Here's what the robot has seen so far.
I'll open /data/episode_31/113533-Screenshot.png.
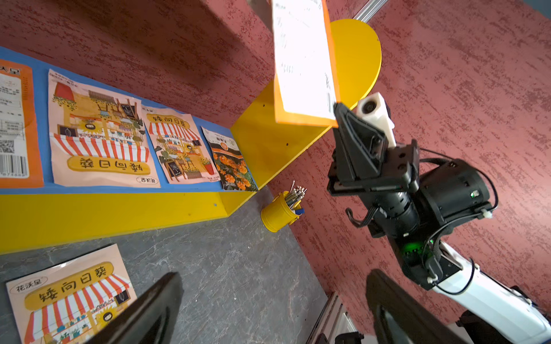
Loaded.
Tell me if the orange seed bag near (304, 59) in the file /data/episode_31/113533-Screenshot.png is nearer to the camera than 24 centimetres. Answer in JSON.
{"answer": true}
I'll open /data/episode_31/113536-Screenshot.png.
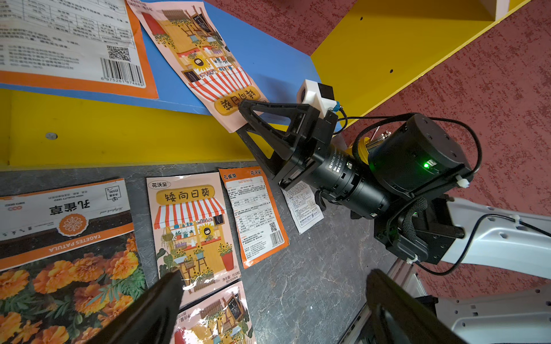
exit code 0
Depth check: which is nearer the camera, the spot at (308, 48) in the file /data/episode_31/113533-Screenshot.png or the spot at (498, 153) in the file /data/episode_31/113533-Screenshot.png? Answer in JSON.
{"answer": "spot at (308, 48) in the file /data/episode_31/113533-Screenshot.png"}
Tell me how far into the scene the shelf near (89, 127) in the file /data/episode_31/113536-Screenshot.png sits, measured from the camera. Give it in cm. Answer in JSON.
{"answer_cm": 26.2}
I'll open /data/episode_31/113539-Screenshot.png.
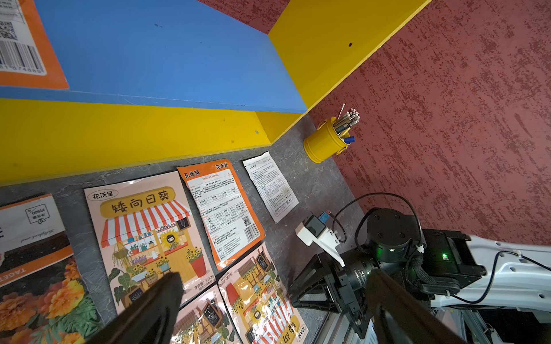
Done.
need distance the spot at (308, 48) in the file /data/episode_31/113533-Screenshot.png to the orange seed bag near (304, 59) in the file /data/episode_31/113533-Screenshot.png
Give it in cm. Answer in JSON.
{"answer_cm": 1.6}
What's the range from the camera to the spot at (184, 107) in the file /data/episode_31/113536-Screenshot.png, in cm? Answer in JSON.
{"answer_cm": 21.3}
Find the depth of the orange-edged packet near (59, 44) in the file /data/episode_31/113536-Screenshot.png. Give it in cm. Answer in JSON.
{"answer_cm": 15.5}
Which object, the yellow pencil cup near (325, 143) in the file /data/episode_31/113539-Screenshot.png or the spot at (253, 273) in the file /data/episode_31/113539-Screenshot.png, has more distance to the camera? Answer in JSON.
{"answer": "yellow pencil cup near (325, 143) in the file /data/episode_31/113539-Screenshot.png"}
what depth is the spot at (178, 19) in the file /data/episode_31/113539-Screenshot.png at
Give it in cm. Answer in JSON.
{"answer_cm": 26.9}
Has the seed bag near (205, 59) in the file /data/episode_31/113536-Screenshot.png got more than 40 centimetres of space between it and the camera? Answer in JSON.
{"answer": false}
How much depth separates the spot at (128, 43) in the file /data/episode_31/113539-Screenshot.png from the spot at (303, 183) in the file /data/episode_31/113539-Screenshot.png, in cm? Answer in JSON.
{"answer_cm": 34.5}
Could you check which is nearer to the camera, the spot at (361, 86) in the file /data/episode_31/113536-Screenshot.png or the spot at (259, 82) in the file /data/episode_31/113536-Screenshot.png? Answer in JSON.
{"answer": "spot at (259, 82) in the file /data/episode_31/113536-Screenshot.png"}
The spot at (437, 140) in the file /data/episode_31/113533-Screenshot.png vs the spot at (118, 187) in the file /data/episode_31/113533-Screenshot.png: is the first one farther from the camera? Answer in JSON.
{"answer": true}
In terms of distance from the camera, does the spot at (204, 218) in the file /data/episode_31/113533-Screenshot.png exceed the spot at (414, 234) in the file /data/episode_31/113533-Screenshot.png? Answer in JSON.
{"answer": true}
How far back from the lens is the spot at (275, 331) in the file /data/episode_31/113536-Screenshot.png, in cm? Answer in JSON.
{"answer_cm": 31.6}
